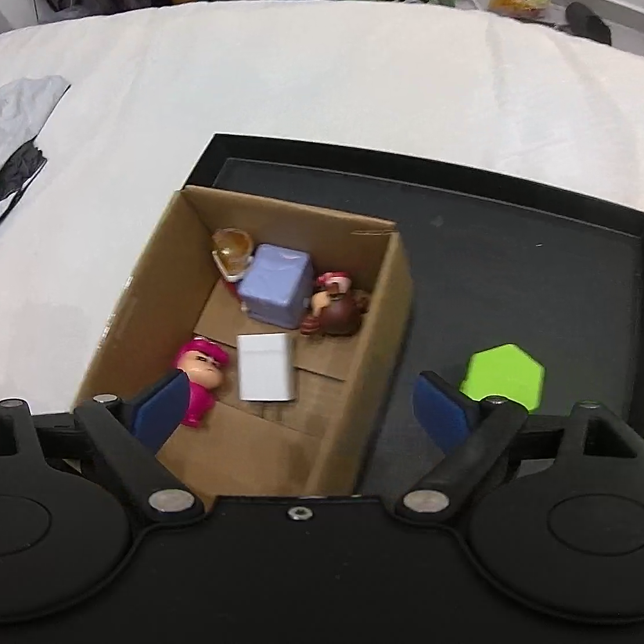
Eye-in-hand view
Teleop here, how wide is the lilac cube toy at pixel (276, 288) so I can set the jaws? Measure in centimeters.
Roughly 4.9 cm

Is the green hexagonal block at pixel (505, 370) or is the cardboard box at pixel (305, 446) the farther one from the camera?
The cardboard box

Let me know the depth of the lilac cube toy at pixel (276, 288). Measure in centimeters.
Roughly 29.3 cm

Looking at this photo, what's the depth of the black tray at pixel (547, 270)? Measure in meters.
Roughly 0.309 m

